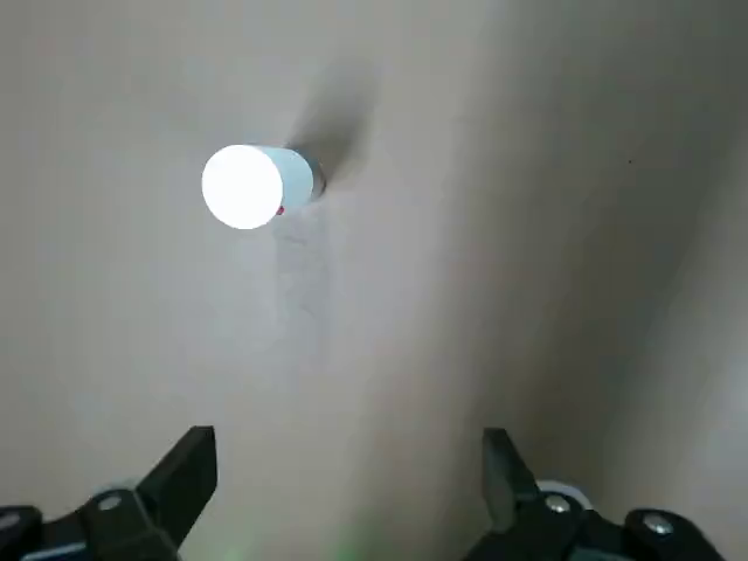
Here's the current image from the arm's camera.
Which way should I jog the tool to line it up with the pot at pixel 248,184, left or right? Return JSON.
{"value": "left"}
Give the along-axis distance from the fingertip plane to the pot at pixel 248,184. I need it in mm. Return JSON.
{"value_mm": 179}
